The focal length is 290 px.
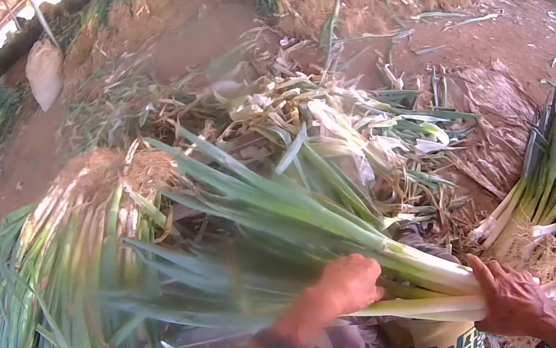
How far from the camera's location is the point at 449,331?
35.5 centimetres

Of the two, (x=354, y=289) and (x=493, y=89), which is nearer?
(x=354, y=289)

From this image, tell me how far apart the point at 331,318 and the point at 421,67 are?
125.2 centimetres

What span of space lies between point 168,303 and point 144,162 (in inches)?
14.94

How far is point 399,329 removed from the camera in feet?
1.490

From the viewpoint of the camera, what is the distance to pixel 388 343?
43.6cm

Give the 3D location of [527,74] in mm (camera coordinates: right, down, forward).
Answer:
(1240, -497, 979)

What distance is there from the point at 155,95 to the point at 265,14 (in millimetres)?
860

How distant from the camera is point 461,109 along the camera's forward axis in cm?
101.8

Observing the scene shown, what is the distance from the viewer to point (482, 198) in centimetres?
81.5

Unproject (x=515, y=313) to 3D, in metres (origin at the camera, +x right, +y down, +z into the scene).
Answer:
(0.316, 0.195, 0.257)

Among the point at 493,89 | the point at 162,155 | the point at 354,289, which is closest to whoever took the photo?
the point at 354,289

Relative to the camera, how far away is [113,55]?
74.15 inches

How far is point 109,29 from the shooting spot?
179.3 cm

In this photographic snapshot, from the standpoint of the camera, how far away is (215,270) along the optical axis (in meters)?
0.478

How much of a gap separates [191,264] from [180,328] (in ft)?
0.642

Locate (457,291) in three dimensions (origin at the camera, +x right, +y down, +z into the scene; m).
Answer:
(0.256, 0.173, 0.336)

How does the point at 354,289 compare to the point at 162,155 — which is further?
the point at 162,155

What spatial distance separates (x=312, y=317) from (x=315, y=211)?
0.545 feet

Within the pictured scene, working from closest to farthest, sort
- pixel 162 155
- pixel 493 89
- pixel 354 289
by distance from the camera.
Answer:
pixel 354 289, pixel 162 155, pixel 493 89

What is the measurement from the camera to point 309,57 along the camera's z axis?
139.4 cm

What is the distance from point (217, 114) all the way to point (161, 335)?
89.0 cm
